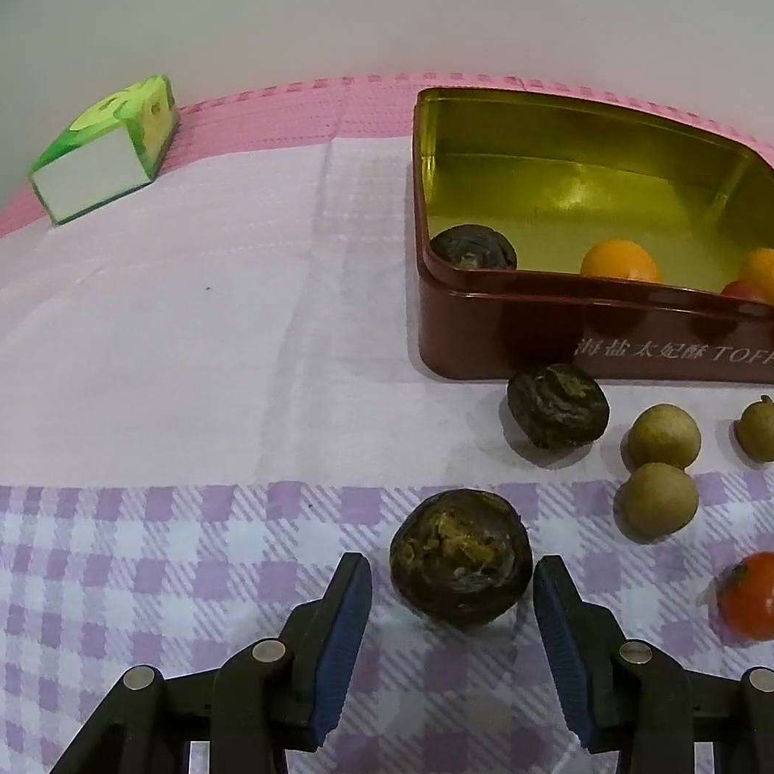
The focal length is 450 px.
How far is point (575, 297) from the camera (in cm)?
12.9
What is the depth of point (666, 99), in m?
0.322
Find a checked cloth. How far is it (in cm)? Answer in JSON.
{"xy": [82, 574], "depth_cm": 12.0}
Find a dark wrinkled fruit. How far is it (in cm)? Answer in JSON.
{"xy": [460, 559], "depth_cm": 11.1}
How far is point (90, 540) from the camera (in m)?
0.126
